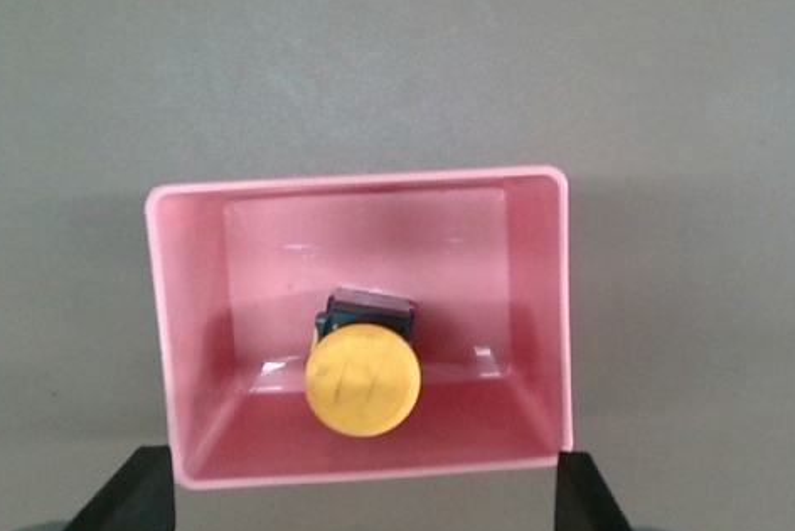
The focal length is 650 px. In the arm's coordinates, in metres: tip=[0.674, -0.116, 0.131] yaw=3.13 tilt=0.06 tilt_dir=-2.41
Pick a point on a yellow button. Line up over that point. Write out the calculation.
Yellow button: at (362, 375)
Where the gripper would land: (372, 397)
Error right in the picture: about -0.003 m
Error up in the picture: about 0.008 m
Picture right, in the arm's axes = (cos(yaw), sin(yaw)) = (cos(3.13), sin(3.13)) = (-1.000, 0.012)
Picture up, in the arm's axes = (-sin(yaw), cos(yaw)) = (-0.012, -1.000)
Move = error right * picture right + error up * picture up = -0.003 * (-1.000, 0.012) + 0.008 * (-0.012, -1.000) = (0.003, -0.008) m
New position = tip + move = (0.674, -0.116) + (0.003, -0.008) = (0.677, -0.124) m
Length of the move = sqrt(0.003^2 + (-0.008)^2) = 0.009 m
Lined up before the move (within 0.02 m)? 0.009 < 0.02, so yes
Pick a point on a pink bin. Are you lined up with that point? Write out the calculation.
Pink bin: at (250, 257)
Where the gripper would land: (372, 397)
Error right in the picture: about -0.054 m
Error up in the picture: about 0.039 m
Picture right, in the arm's axes = (cos(yaw), sin(yaw)) = (cos(3.13), sin(3.13)) = (-1.000, 0.012)
Picture up, in the arm's axes = (-sin(yaw), cos(yaw)) = (-0.012, -1.000)
Move = error right * picture right + error up * picture up = -0.054 * (-1.000, 0.012) + 0.039 * (-0.012, -1.000) = (0.054, -0.040) m
New position = tip + move = (0.674, -0.116) + (0.054, -0.040) = (0.728, -0.156) m
Length of the move = sqrt(0.054^2 + (-0.040)^2) = 0.067 m
Lined up (within 0.02 m)? 0.067 >= 0.02, so no
